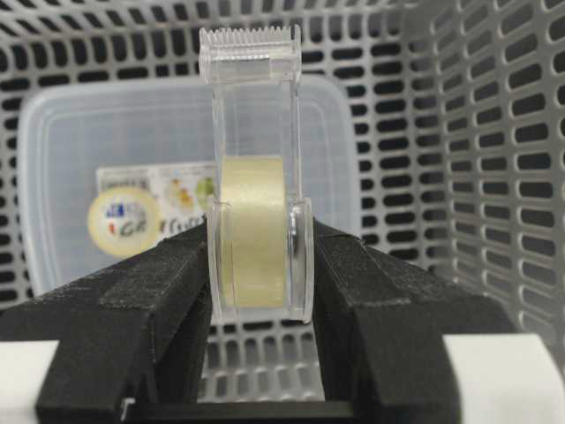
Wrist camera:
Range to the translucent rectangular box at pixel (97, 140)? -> 34.9 centimetres
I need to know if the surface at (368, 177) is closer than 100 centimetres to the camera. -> yep
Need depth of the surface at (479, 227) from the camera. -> 38.1 centimetres
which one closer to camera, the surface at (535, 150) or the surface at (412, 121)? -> the surface at (535, 150)
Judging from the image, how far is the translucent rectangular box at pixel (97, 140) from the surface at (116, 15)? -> 9.8 centimetres
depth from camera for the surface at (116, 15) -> 38.6 centimetres
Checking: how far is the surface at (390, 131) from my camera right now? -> 44.3 centimetres
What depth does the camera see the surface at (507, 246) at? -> 35.3 centimetres
